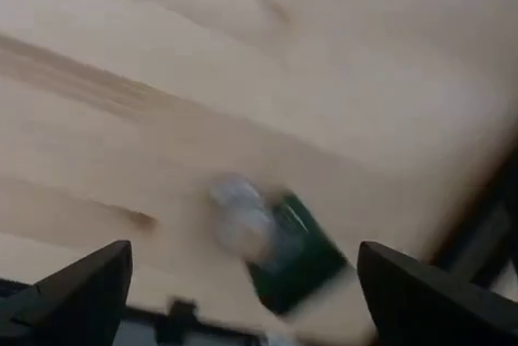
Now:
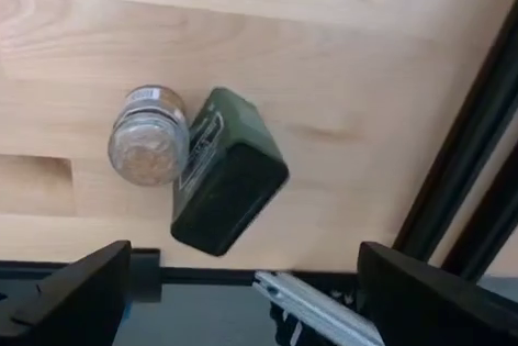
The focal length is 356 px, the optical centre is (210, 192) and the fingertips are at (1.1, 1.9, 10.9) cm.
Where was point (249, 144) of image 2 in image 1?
[334, 252]
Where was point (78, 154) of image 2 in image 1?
[167, 215]
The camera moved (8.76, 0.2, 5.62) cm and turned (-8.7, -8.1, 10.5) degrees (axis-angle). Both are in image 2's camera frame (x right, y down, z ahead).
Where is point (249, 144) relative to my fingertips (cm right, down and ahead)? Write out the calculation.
Same point in image 1: (334, 252)
Lens distortion: small
With the camera's turn undone = (334, 252) rotated by (8.7, 8.1, -10.5) degrees = (397, 170)
Shift in x = 397 - 249 = 148 px
Pixels from centre = 397 - 210 = 187 px
Depth = (focal length * move right - pixels from centre * move ahead) / shift = (356 * 8.76 - 187 * 5.62) / 148 = (3118.56 - 1050.94) / 148 = 2067.62 / 148 = 14.0 cm
Right of the camera = (x - centre x) * depth / focal length = (249 - 210) * 14.0 / 356 = 1.5 cm
Down from the camera = (y - centre y) * depth / focal length = (144 - 192) * 14.0 / 356 = -1.9 cm
From the fingertips = (right, down, depth) - fingertips = (1.5, -1.9, 14.0) - (1.1, 1.9, 10.9) = (0.4, -3.8, 3.1) cm
Between the fingers? no
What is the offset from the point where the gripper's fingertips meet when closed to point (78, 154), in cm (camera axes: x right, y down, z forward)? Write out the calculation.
Same point in image 1: (167, 215)
Lens distortion: small
With the camera's turn undone = (167, 215) rotated by (8.7, 8.1, -10.5) degrees = (217, 164)
Shift in x = 217 - 78 = 139 px
Pixels from centre = 217 - 210 = 7 px
Depth = (focal length * move right - pixels from centre * move ahead) / shift = (356 * 8.76 - 7 * 5.62) / 139 = (3118.56 - 39.34) / 139 = 3079.22 / 139 = 22.2 cm
Right of the camera = (x - centre x) * depth / focal length = (78 - 210) * 22.2 / 356 = -8.2 cm
Down from the camera = (y - centre y) * depth / focal length = (154 - 192) * 22.2 / 356 = -2.4 cm
From the fingertips = (right, down, depth) - fingertips = (-8.2, -2.4, 22.2) - (1.1, 1.9, 10.9) = (-9.3, -4.3, 11.3) cm
Between the fingers? no
